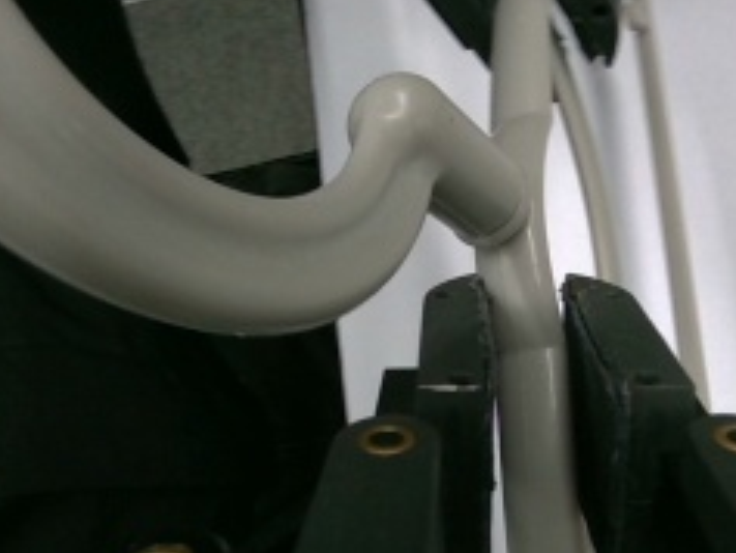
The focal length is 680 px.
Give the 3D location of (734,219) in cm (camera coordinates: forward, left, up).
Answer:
(22.7, -13.2, 2.1)

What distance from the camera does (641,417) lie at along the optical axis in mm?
66

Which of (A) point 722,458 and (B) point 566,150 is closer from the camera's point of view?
(A) point 722,458

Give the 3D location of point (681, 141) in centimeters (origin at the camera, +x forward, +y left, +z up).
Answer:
(24.4, -12.0, 5.2)

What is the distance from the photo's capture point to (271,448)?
0.282 metres

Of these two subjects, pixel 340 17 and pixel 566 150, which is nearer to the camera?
pixel 566 150

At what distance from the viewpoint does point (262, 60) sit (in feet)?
3.665

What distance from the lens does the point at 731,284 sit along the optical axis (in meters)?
0.218

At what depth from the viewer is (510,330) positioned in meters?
0.089

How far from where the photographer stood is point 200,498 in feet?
0.848

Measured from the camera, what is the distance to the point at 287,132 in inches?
41.70

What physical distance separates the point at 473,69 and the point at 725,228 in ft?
0.401

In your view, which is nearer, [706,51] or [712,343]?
[712,343]

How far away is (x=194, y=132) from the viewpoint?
1111 millimetres

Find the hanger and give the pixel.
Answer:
[194, 271]

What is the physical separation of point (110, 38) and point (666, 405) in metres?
0.422

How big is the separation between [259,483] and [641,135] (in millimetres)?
203

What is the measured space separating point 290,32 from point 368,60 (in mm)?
880
